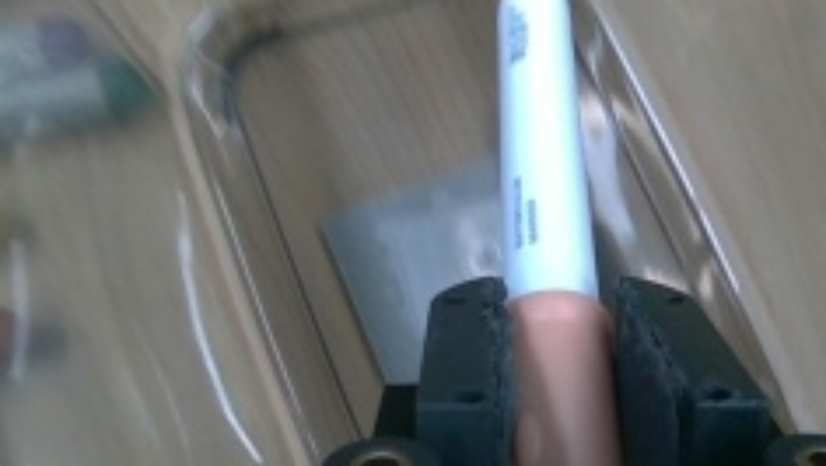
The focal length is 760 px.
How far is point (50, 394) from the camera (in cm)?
19.1
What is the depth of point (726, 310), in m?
0.213
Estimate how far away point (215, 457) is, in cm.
19.2
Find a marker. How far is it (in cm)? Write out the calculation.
Pixel: (75, 99)
Endpoints: (23, 81), (34, 140)
Apparent size = √((34 − 23)² + (140 − 81)²) = 60 px
True size ≈ 1.5 cm
Depth = focal length × true size ÷ apparent size = 760 × 1.5 ÷ 60 = 19.0 cm
